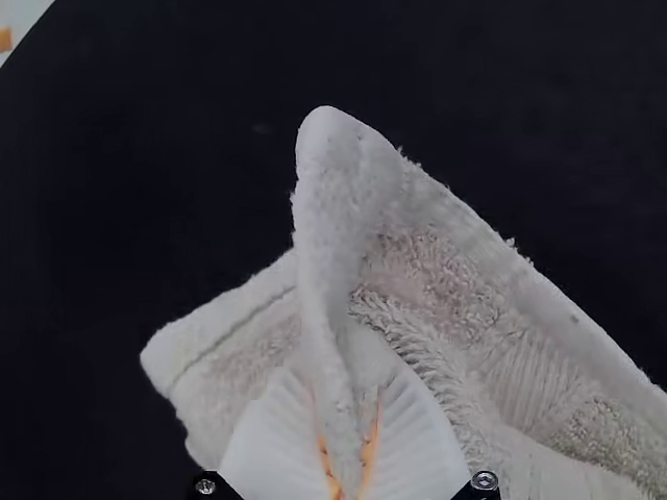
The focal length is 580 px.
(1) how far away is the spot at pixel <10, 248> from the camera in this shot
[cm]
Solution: ~27.4 cm
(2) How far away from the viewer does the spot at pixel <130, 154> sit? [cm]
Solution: ~25.5 cm
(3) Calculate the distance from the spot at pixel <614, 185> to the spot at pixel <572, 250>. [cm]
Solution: ~2.8 cm
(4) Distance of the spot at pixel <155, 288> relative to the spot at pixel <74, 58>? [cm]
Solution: ~20.2 cm
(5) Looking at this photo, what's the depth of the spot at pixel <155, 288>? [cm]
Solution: ~21.9 cm
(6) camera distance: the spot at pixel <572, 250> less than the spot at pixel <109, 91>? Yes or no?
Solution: Yes
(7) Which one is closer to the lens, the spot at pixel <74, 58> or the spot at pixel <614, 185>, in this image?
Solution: The spot at pixel <614, 185>
